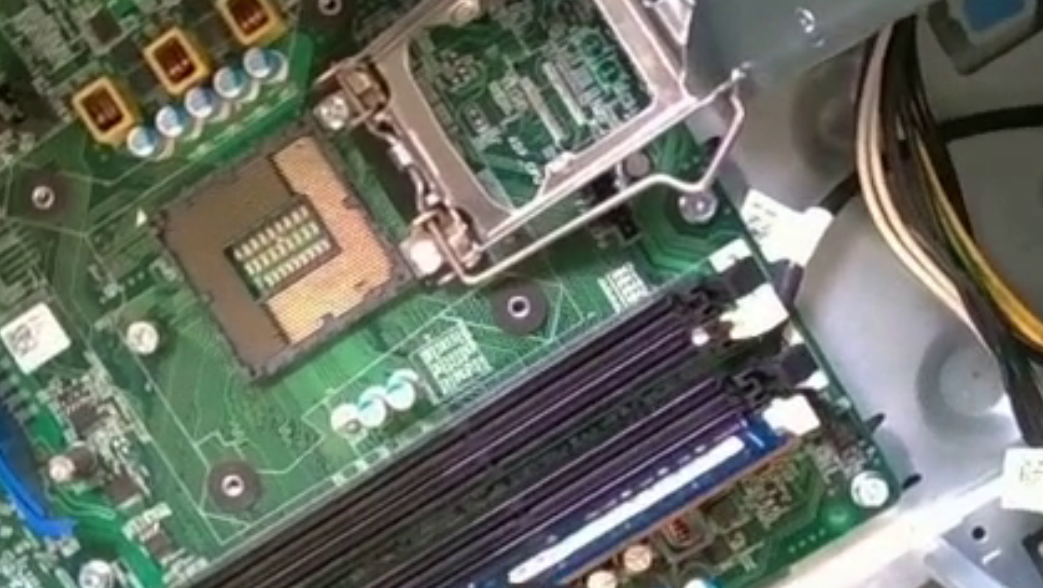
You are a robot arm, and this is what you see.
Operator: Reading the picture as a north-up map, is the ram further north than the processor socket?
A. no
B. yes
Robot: A. no
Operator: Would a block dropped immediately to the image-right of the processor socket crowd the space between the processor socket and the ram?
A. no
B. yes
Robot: B. yes
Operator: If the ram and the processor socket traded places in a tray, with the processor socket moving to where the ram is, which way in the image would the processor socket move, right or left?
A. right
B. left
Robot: A. right
